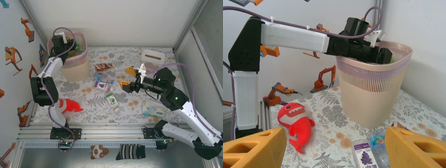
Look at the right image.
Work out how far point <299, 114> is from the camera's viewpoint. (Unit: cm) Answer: The camera is 55.6 cm from point <299, 114>.
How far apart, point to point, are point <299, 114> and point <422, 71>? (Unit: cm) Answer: About 64.1 cm, straight-line.
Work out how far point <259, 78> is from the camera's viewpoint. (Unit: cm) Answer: Roughly 70.3 cm.
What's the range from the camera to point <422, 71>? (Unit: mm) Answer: Estimated at 702 mm.
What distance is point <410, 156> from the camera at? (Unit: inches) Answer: Close to 2.6 in.
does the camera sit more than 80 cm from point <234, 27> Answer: no
